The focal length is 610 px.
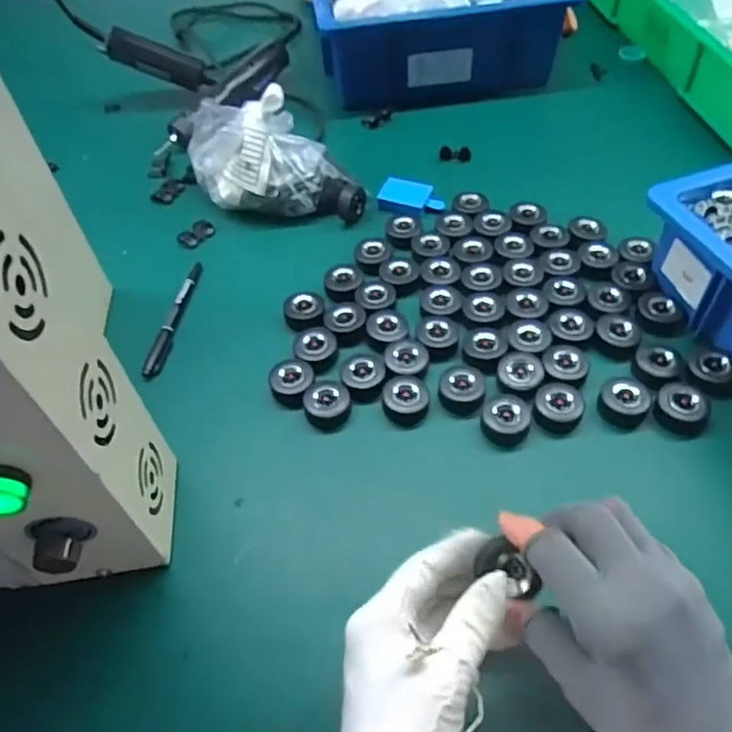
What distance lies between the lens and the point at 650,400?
1.537 ft

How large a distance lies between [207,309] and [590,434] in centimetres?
35.2

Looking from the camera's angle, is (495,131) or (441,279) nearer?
(441,279)

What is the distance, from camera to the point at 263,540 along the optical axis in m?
0.434

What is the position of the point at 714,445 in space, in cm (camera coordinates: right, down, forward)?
(26.6, 6.0, 46.4)

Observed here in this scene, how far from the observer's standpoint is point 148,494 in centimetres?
39.9

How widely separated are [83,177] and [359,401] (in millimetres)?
476

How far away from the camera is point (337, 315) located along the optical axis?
1.766 feet

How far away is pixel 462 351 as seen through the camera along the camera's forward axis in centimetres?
51.8

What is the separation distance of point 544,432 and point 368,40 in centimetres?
51.1

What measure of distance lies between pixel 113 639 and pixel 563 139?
68.7 cm

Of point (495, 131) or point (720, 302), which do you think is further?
point (495, 131)

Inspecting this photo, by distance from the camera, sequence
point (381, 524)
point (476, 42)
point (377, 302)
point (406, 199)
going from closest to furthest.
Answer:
point (381, 524), point (377, 302), point (406, 199), point (476, 42)

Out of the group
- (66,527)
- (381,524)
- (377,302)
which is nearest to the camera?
(66,527)

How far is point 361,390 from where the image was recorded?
49.4 centimetres

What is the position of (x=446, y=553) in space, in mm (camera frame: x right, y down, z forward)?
(47, 109, 352)

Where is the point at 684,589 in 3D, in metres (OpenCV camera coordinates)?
(0.154, 0.108, 0.294)

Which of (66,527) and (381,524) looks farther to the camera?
(381,524)

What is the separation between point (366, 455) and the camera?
475mm

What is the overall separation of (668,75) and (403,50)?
0.326 metres

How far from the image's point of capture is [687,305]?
0.513 metres

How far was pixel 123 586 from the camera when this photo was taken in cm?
41.5

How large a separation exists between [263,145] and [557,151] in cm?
35.0
